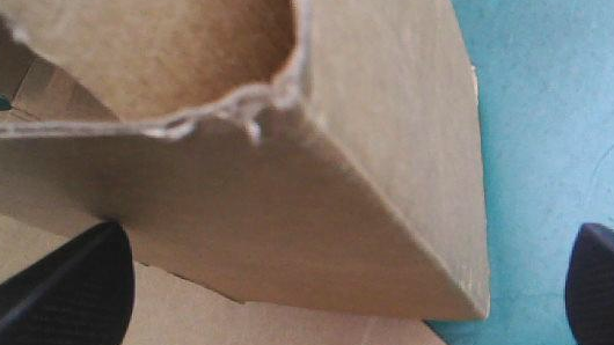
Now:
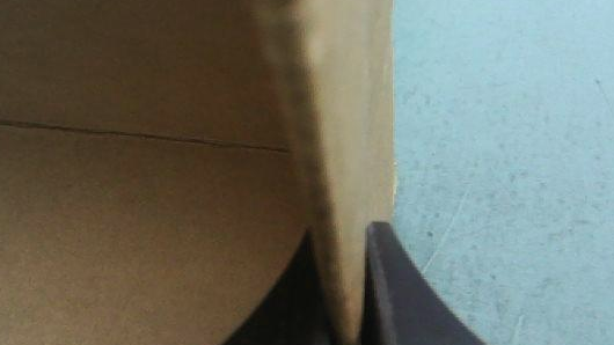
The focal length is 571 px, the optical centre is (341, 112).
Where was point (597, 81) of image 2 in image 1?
out of view
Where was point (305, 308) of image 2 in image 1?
on the gripper
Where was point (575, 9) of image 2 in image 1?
out of view
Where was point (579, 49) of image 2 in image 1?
out of view
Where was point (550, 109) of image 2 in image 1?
out of view
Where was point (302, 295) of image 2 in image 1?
on the gripper
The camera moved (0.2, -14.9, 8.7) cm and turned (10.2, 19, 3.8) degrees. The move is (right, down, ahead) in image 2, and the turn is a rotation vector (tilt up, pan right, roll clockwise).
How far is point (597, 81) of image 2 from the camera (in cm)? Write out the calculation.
Same point in image 1: out of view, so can't triangulate
Depth by eye ≈ 29.0 cm
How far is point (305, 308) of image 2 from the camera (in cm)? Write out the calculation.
Same point in image 1: it moves with the camera, so can't triangulate
Depth by eye ≈ 8.5 cm
